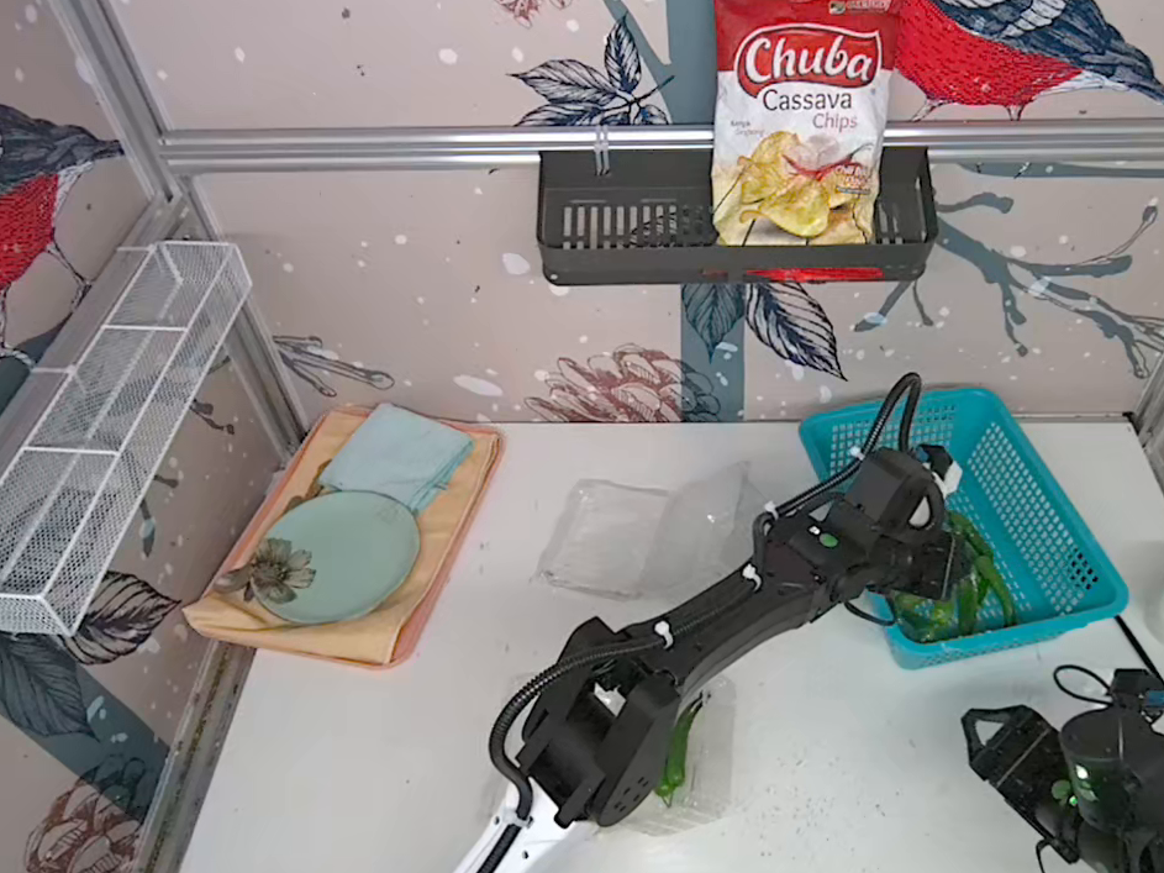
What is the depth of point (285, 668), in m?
1.011
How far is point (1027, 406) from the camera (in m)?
1.253
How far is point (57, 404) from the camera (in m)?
0.758
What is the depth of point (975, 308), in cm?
114.1
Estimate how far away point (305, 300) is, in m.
1.113
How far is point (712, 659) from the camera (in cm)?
65.5
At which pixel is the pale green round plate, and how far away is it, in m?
(362, 548), 1.086 m
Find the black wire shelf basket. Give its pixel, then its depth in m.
(601, 224), 0.949 m
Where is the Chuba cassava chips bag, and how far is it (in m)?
(799, 154), 0.874 m
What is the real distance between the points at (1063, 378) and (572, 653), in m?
0.876
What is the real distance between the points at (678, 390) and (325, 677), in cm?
57.4
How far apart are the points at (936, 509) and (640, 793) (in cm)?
37.0
